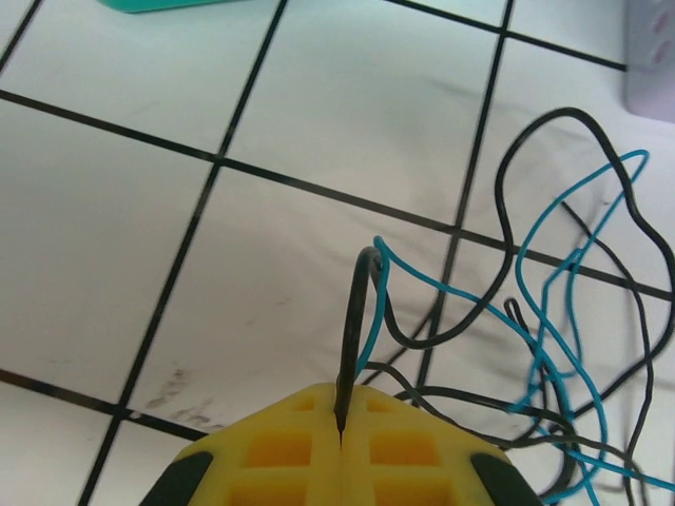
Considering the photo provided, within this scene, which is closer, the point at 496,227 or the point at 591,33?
the point at 496,227

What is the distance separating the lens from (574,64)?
0.615 ft

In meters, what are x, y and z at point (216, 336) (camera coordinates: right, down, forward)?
(-0.043, 0.030, 0.152)

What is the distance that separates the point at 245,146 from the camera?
6.68 inches

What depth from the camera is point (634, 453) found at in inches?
5.96

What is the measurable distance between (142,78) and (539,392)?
0.202 m

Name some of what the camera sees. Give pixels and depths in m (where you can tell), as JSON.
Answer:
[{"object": "tiled counter", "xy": [212, 264], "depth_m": 0.158}, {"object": "black cable", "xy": [359, 315]}]

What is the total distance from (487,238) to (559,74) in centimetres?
8.7

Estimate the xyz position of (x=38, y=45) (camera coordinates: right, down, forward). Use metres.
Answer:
(-0.126, -0.089, 0.175)

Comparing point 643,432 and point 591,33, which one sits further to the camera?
point 591,33

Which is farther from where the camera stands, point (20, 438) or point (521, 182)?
point (521, 182)

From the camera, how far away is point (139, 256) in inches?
6.19

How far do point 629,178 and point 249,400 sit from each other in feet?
0.588

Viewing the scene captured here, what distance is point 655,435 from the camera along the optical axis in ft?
0.502

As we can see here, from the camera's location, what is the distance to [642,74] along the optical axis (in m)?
0.173

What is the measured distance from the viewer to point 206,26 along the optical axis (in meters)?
0.181

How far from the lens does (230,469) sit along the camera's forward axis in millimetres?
61

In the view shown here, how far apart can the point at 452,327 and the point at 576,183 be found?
82 millimetres
